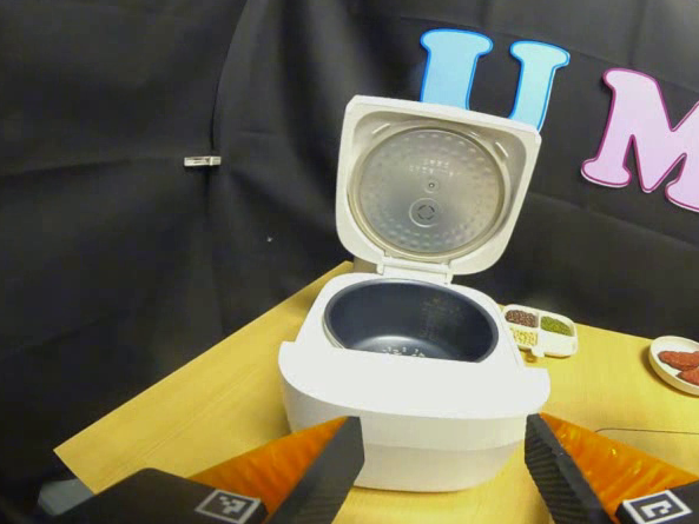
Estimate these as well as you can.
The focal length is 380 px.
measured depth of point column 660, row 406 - 0.41 meters
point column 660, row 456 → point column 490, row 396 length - 0.37 meters
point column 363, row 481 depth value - 0.31 meters
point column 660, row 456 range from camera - 0.32 meters
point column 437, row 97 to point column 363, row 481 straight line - 0.79 meters
